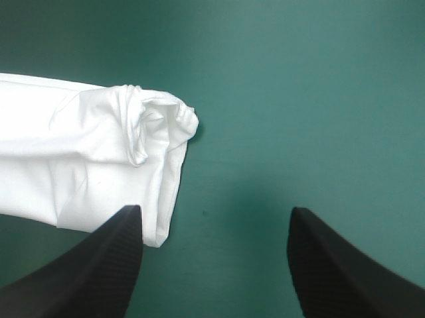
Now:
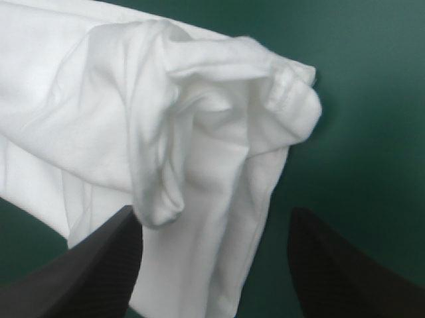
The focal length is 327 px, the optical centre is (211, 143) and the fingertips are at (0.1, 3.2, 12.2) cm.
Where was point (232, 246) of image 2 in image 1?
[163, 196]
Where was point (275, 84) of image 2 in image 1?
[180, 109]
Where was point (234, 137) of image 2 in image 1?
[162, 137]
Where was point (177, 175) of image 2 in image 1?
[143, 144]
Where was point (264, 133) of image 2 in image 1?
[175, 137]
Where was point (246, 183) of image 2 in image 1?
[168, 164]
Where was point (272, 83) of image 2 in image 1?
[178, 108]
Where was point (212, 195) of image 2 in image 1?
[154, 163]
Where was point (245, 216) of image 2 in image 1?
[168, 180]
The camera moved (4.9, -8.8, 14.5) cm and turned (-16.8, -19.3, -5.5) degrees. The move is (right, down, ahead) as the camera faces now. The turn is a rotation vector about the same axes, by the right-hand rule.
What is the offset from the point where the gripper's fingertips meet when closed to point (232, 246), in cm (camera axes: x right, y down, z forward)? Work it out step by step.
In image 1: (163, 196)
Lens distortion: small
Corrected for the turn = (163, 196) rotated by (16.8, 19.3, 5.5) degrees = (275, 99)
Disparity in y = 99 − 246 = -147 px
Pixels from centre = 99 − 143 = -44 px
Depth = (focal length × move down − pixels from centre × move ahead) / disparity = (327 × (-8.8) − (-44) × 14.5) / (-147) = (-2877.6 − (-638)) / (-147) = -2239.6 / (-147) = 15.2 cm
Right of the camera = (x − centre x) × depth / focal length = (232 − 211) × 15.2 / 327 = 1.0 cm
Down from the camera = (y − centre y) × depth / focal length = (246 − 143) × 15.2 / 327 = 4.8 cm
Offset = (right, down, depth) − fingertips = (1.0, 4.8, 15.2) − (0.1, 3.2, 12.2) = (0.9, 1.6, 3.0) cm
Between the fingers? no
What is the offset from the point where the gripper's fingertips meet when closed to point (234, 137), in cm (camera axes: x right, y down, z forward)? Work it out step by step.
In image 1: (162, 137)
Lens distortion: small
Corrected for the turn = (162, 137) rotated by (16.8, 19.3, 5.5) degrees = (280, 37)
Disparity in y = 37 − 137 = -100 px
Pixels from centre = 37 − 143 = -106 px
Depth = (focal length × move down − pixels from centre × move ahead) / disparity = (327 × (-8.8) − (-106) × 14.5) / (-100) = (-2877.6 − (-1537)) / (-100) = -1340.6 / (-100) = 13.4 cm
Right of the camera = (x − centre x) × depth / focal length = (234 − 211) × 13.4 / 327 = 0.9 cm
Down from the camera = (y − centre y) × depth / focal length = (137 − 143) × 13.4 / 327 = -0.2 cm
Offset = (right, down, depth) − fingertips = (0.9, -0.2, 13.4) − (0.1, 3.2, 12.2) = (0.8, -3.4, 1.2) cm
Between the fingers? no
